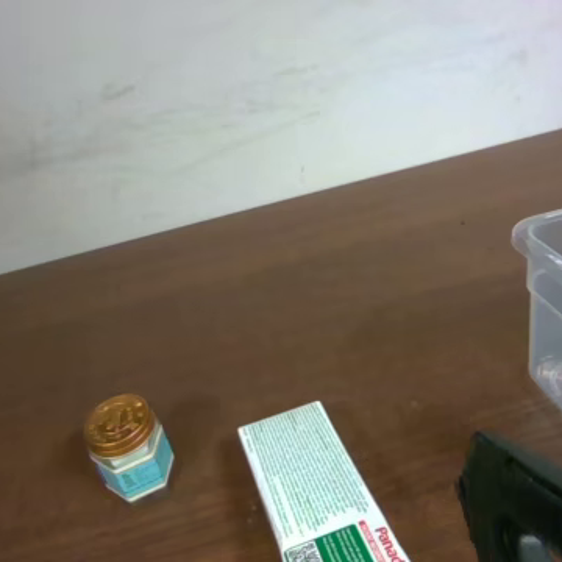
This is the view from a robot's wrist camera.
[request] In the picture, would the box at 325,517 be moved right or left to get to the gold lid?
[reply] Left.
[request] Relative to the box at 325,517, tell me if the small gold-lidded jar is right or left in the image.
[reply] Left.
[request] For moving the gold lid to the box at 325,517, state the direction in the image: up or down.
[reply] Down.
